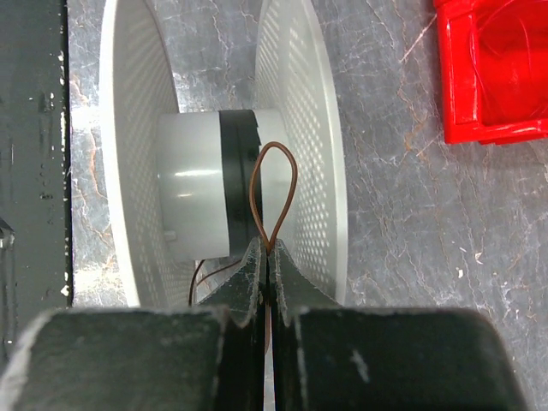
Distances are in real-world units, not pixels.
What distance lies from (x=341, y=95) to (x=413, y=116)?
73 mm

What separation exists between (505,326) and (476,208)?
0.403ft

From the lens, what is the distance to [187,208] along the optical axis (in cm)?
14.6

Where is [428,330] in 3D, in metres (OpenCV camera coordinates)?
(0.015, 0.012, 0.033)

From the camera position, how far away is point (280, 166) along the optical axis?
147mm

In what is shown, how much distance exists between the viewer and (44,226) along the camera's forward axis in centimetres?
26.7

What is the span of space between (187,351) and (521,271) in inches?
15.75

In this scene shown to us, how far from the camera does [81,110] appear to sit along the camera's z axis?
272 mm

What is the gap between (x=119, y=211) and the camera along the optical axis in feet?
0.31

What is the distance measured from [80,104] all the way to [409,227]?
308 millimetres

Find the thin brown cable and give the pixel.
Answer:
[276, 194]

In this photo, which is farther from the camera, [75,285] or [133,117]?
[75,285]

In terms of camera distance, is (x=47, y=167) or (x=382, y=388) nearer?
(x=382, y=388)

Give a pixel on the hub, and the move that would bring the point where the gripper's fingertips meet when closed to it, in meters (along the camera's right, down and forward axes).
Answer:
[193, 184], offset (-0.032, -0.028, -0.004)

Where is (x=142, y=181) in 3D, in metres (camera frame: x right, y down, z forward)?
(-0.046, -0.009, 0.117)

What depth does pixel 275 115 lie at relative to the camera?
0.529ft

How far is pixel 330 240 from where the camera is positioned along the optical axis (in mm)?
103

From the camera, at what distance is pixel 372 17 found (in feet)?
1.01

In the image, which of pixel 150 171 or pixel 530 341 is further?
pixel 530 341
